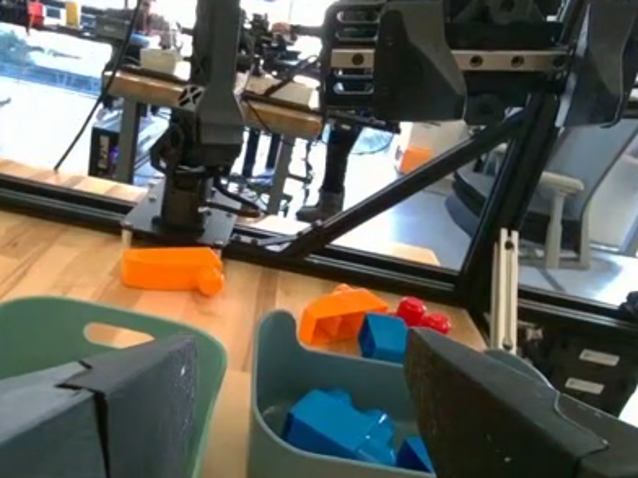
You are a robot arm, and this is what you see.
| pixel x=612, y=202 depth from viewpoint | 13.2 ft |
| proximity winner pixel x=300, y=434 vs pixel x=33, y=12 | pixel x=300, y=434 |
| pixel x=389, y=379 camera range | 1.3 ft |
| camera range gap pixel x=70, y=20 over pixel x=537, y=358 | 9.1 ft |
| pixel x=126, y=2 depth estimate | 11.9 ft |
